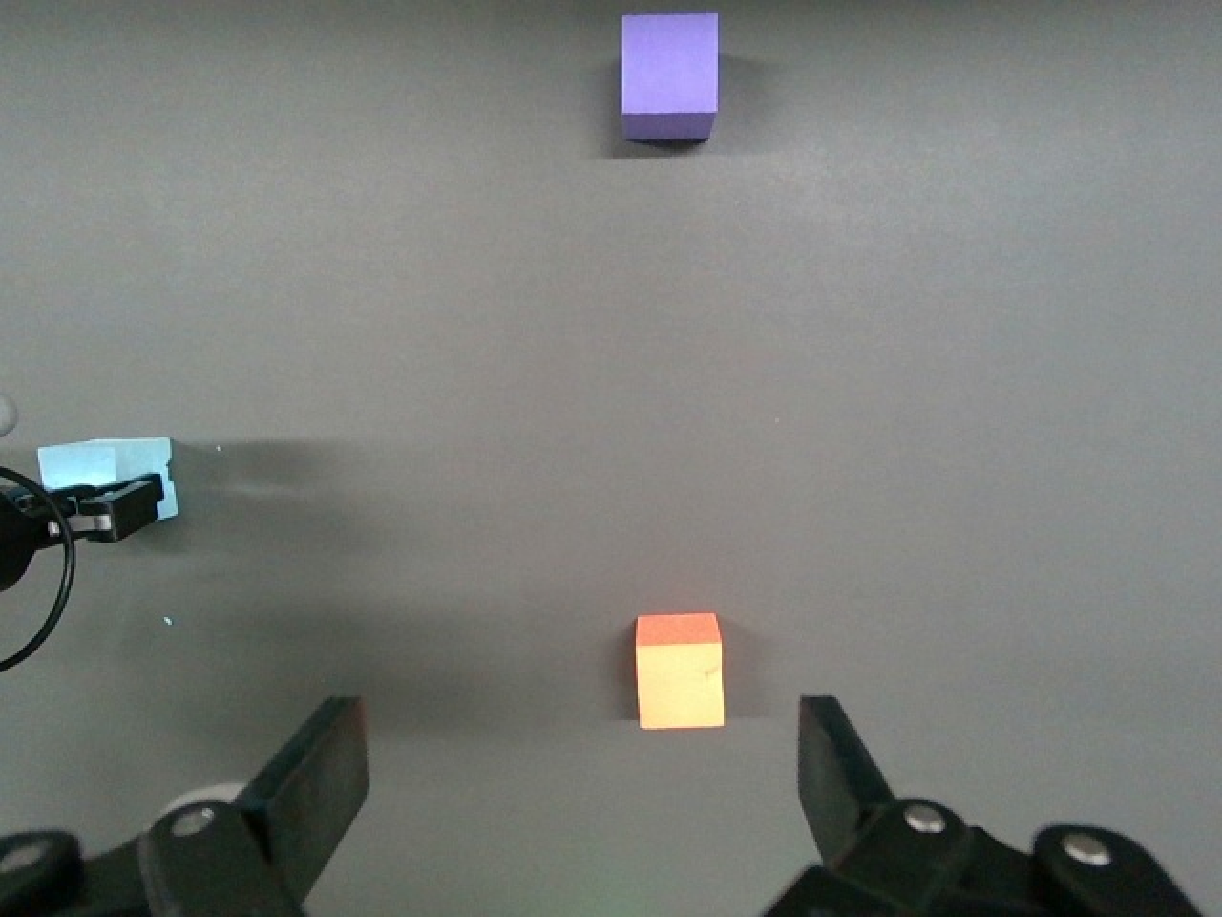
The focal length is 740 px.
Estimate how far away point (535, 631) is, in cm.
58.9
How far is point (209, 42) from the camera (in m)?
0.537
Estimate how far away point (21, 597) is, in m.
0.605
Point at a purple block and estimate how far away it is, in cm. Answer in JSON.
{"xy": [669, 104], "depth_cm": 47.8}
